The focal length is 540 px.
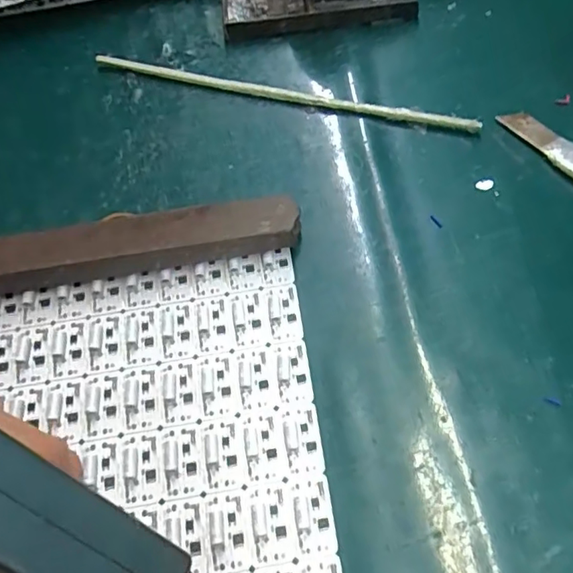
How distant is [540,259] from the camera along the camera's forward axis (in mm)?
301

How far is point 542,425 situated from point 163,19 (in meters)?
0.398

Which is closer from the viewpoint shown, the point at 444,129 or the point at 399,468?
the point at 399,468

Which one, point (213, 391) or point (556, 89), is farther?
point (556, 89)

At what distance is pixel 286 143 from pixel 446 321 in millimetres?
160

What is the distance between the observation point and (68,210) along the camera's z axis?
349 millimetres

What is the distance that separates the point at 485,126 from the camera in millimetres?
347

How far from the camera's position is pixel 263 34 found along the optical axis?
40.7 cm

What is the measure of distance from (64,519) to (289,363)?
15.2cm

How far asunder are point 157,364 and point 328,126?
0.193 metres

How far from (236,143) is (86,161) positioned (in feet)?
0.338

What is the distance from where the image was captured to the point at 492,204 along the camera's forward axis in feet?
1.053

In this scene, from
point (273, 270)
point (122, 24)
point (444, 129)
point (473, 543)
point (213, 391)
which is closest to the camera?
point (473, 543)

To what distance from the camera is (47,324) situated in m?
0.314

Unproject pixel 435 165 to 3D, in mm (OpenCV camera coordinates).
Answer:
(97, -79, 341)

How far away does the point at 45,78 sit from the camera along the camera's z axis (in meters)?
0.408

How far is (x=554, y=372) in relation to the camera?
0.273m

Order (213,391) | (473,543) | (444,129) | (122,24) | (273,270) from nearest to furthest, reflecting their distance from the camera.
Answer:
(473,543)
(213,391)
(273,270)
(444,129)
(122,24)

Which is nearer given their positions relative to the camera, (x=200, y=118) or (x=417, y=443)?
(x=417, y=443)

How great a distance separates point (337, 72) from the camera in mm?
387

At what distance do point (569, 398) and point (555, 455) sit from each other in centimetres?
3.0

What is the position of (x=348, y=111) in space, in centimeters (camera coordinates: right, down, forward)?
(4.3, -12.0, 36.4)

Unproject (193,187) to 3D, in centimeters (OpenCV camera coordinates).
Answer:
(-6.0, -6.4, 35.1)
